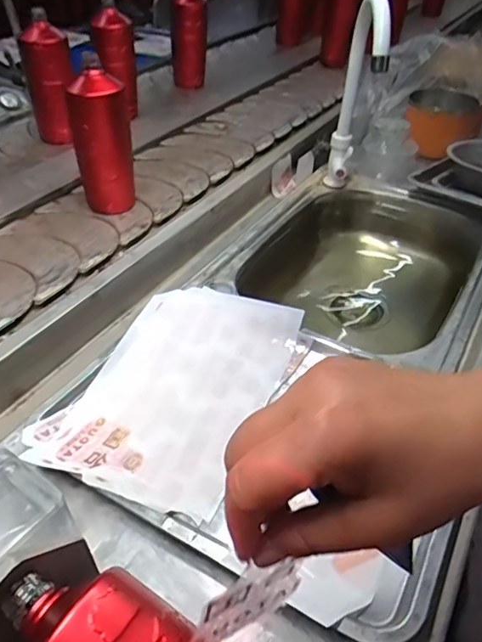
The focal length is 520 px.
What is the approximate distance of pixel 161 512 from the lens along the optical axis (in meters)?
0.438

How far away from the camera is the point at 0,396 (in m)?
0.573

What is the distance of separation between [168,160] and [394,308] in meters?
0.500

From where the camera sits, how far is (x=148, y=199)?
2.765 feet

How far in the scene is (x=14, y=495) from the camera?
1.383 ft

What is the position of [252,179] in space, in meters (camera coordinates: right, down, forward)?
(0.021, -0.248, 0.914)

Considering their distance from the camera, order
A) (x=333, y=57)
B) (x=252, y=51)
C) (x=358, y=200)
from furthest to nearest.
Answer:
1. (x=252, y=51)
2. (x=333, y=57)
3. (x=358, y=200)

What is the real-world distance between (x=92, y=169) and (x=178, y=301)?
0.260m

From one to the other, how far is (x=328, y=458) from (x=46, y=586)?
8.08 inches

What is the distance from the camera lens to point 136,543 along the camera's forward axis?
42.7 centimetres

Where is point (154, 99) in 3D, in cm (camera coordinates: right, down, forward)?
(-19.4, -49.6, 117.1)

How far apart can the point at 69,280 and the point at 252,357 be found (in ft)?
0.852

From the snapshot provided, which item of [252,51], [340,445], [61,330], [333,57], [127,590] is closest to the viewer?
[340,445]

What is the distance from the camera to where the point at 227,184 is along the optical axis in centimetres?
88.2

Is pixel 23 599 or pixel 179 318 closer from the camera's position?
pixel 23 599

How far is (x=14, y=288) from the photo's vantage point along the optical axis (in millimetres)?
657

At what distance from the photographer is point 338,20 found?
1.342 meters

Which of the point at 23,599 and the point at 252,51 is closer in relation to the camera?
the point at 23,599

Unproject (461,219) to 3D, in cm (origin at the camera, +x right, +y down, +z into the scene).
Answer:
(36.9, -17.0, 87.5)

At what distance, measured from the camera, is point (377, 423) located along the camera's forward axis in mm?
195

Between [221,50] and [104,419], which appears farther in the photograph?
[221,50]

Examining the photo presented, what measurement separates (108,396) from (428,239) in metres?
0.641

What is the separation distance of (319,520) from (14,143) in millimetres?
990
